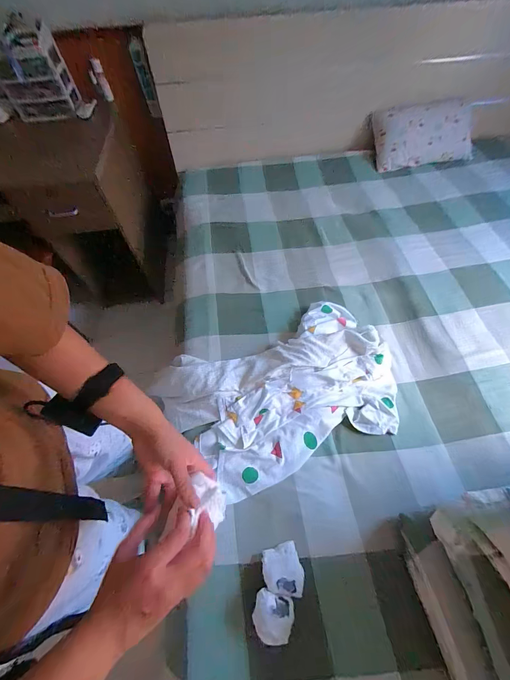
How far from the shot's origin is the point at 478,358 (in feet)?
2.676

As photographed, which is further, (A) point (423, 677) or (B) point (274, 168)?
(B) point (274, 168)

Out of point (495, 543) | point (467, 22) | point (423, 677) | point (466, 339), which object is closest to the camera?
point (495, 543)

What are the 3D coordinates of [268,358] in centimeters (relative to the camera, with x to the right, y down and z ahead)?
(4.1, 5.0, 79.5)

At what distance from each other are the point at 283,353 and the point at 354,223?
757 mm

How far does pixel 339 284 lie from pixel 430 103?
100.5 centimetres

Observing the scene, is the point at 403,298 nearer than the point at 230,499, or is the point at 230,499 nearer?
the point at 230,499

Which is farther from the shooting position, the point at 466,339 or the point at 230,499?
the point at 466,339

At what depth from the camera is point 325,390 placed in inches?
29.58

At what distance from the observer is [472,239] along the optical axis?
103.9cm

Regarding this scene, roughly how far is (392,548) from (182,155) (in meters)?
1.715

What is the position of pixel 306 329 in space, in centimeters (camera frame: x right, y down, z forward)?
(16.0, -3.6, 83.7)

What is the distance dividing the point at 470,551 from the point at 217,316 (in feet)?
2.641

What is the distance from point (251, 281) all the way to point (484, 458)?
87.6 centimetres

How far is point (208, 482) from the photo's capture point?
1.301 ft

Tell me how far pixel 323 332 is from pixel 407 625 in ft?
2.134

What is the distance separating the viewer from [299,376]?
2.461 ft

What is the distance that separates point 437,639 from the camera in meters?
0.537

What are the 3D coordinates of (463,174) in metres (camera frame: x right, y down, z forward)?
(0.991, -0.788, 1.268)

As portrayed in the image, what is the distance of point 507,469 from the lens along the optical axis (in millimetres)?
667

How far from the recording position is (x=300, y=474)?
70.3 cm

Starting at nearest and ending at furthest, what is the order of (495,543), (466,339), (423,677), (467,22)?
(495,543)
(423,677)
(466,339)
(467,22)

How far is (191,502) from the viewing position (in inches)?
13.30
